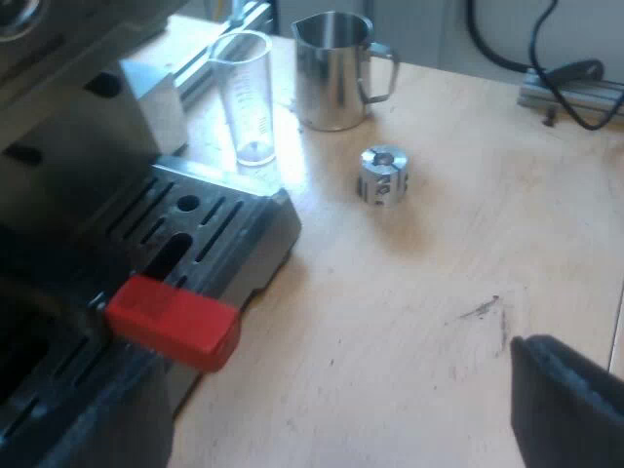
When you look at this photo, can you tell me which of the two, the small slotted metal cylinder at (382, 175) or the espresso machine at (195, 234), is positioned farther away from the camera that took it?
small slotted metal cylinder
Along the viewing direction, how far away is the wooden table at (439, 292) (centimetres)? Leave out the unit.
45.9
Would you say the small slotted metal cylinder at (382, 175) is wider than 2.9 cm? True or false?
true
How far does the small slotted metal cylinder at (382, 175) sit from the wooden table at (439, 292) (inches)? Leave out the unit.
4.4
